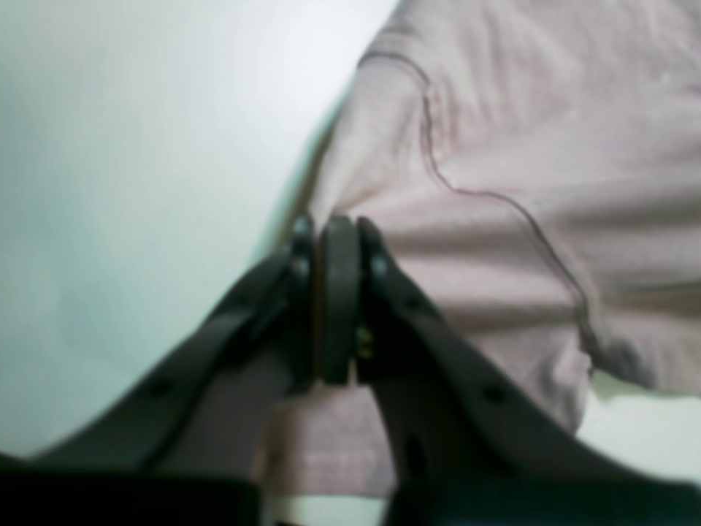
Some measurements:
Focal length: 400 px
shallower of point column 558, row 310 and point column 31, row 351:
Point column 31, row 351.
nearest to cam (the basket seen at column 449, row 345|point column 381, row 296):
Basket not visible.
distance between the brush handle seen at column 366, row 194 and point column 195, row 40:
Brush handle not found.
t-shirt position in the image:
column 568, row 147
